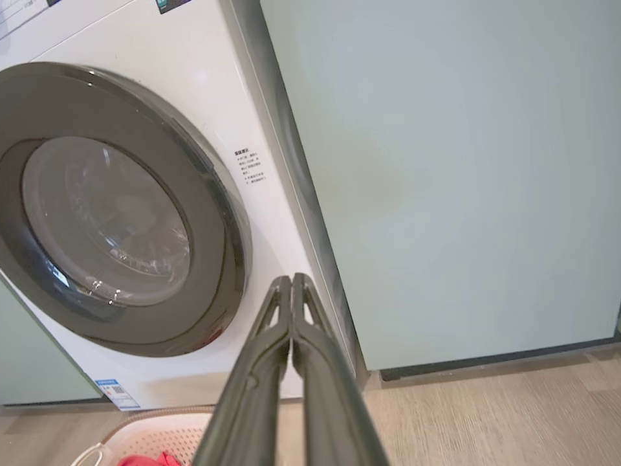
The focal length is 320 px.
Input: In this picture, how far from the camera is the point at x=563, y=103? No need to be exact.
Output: 37 cm, roughly.
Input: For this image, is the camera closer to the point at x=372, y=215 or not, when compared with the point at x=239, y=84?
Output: Nope
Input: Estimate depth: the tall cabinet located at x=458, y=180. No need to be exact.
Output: It's about 42 cm away.
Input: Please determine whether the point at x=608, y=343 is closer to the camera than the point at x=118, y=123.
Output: Nope
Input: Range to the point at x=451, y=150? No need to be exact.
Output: 40 cm or so.
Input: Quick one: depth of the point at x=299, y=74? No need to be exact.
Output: Roughly 37 cm.
